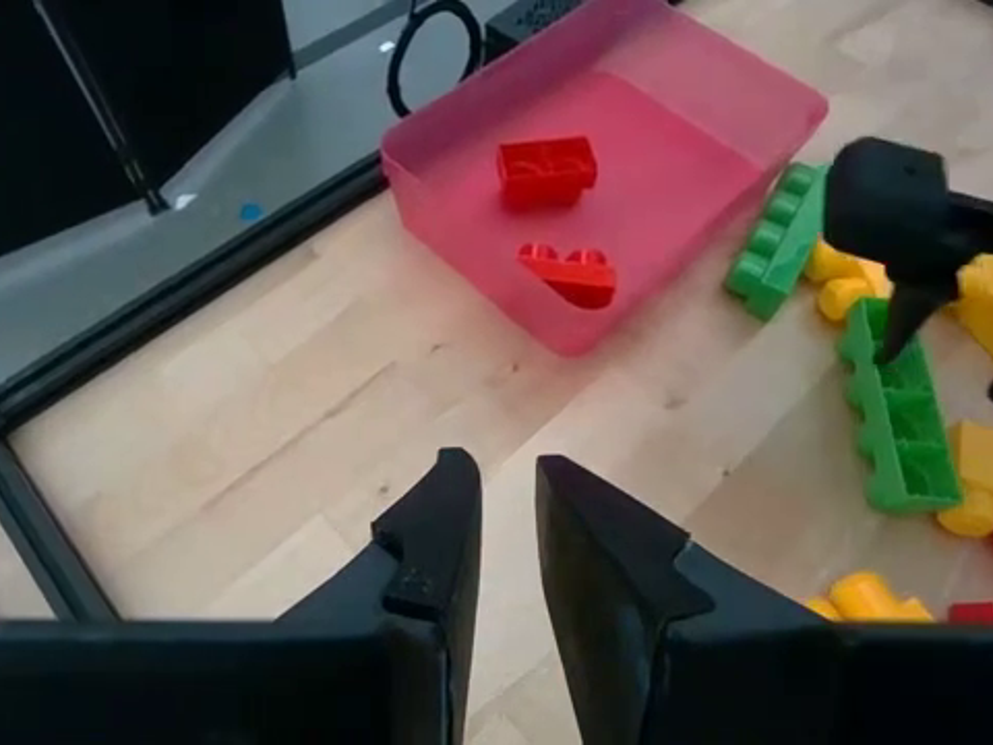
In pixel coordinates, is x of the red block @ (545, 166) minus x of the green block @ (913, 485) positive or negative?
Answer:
negative
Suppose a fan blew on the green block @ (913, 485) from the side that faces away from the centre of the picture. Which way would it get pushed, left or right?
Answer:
left
